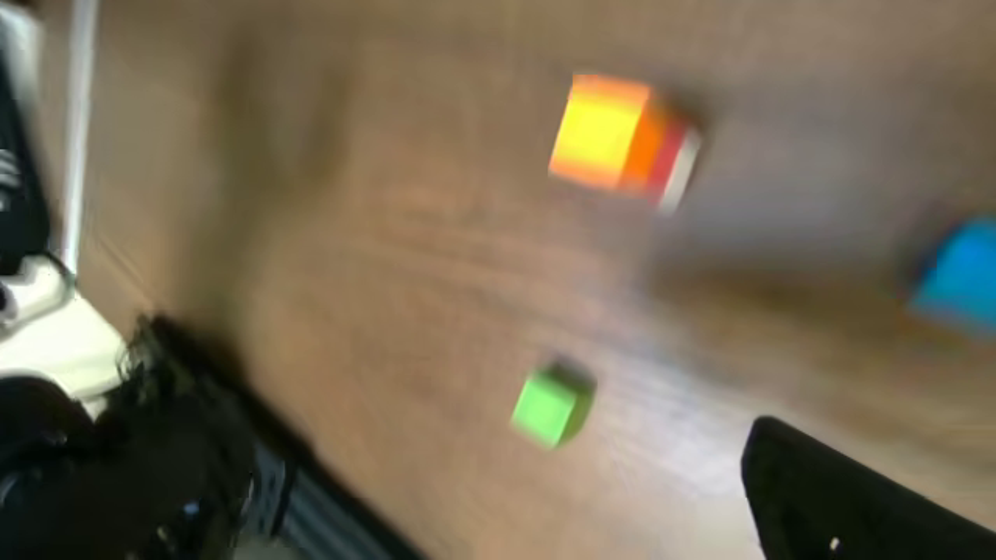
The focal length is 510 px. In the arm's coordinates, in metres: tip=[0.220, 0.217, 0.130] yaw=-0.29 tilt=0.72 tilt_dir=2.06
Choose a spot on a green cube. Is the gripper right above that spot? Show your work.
Green cube: at (548, 406)
Spot straight below the gripper: (675, 358)
Offset right in the picture ~ -0.050 m
Offset up in the picture ~ -0.024 m
Picture right, in the arm's axes = (cos(yaw), sin(yaw)) = (cos(-0.29), sin(-0.29)) = (0.958, -0.286)
Picture up, in the arm's axes = (-sin(yaw), cos(yaw)) = (0.286, 0.958)
Move = offset right * picture right + offset up * picture up = -0.050 * (0.958, -0.286) + (-0.024) * (0.286, 0.958) = (-0.055, -0.009) m
Target = tip + move = (0.220, 0.217) + (-0.055, -0.009) = (0.165, 0.208) m
Length of the move = sqrt((-0.055)**2 + (-0.009)**2) = 0.056 m
Lined up (within 0.02 m)? 0.056 >= 0.02, so no
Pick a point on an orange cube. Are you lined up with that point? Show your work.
Orange cube: at (599, 133)
Spot straight below the gripper: (675, 358)
Offset right in the picture ~ -0.009 m
Offset up in the picture ~ 0.081 m
Picture right, in the arm's axes = (cos(yaw), sin(yaw)) = (cos(-0.29), sin(-0.29)) = (0.958, -0.286)
Picture up, in the arm's axes = (-sin(yaw), cos(yaw)) = (0.286, 0.958)
Move = offset right * picture right + offset up * picture up = -0.009 * (0.958, -0.286) + 0.081 * (0.286, 0.958) = (0.015, 0.080) m
Target = tip + move = (0.220, 0.217) + (0.015, 0.080) = (0.235, 0.297) m
Length of the move = sqrt(0.015**2 + 0.080**2) = 0.081 m
Lined up (within 0.02 m)? 0.081 >= 0.02, so no
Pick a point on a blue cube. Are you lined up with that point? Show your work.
Blue cube: at (962, 273)
Spot straight below the gripper: (675, 358)
Offset right in the picture ~ 0.089 m
Offset up in the picture ~ 0.037 m
Picture right, in the arm's axes = (cos(yaw), sin(yaw)) = (cos(-0.29), sin(-0.29)) = (0.958, -0.286)
Picture up, in the arm's axes = (-sin(yaw), cos(yaw)) = (0.286, 0.958)
Move = offset right * picture right + offset up * picture up = 0.089 * (0.958, -0.286) + 0.037 * (0.286, 0.958) = (0.096, 0.010) m
Target = tip + move = (0.220, 0.217) + (0.096, 0.010) = (0.316, 0.227) m
Length of the move = sqrt(0.096**2 + 0.010**2) = 0.097 m
Lined up (within 0.02 m)? 0.097 >= 0.02, so no
